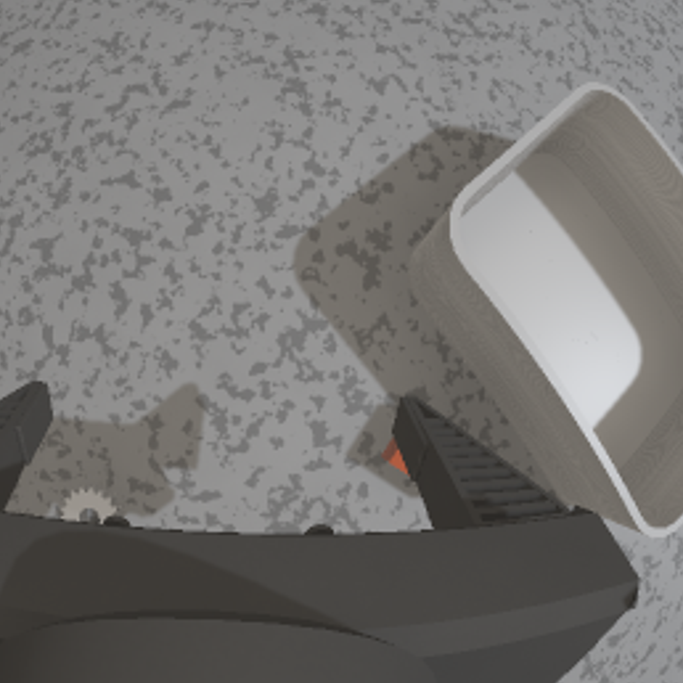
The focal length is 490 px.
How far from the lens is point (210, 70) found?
254 millimetres

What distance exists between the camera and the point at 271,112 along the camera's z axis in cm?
25.4

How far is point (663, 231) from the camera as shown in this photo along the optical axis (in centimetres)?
23.1

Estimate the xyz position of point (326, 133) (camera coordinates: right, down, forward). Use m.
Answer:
(-0.004, -0.114, 0.255)

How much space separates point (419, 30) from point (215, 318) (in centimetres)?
22.2

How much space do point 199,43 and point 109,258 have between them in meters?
0.15

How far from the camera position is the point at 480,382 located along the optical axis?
24.9 cm

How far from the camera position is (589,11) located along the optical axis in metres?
0.29

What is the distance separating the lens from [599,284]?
0.26m

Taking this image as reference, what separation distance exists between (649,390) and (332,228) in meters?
0.21

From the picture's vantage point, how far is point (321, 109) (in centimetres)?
25.7

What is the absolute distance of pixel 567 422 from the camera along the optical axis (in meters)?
0.18

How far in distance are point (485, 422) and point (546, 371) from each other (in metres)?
0.08

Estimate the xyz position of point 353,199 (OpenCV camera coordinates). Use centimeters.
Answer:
(0.8, -7.4, 25.3)
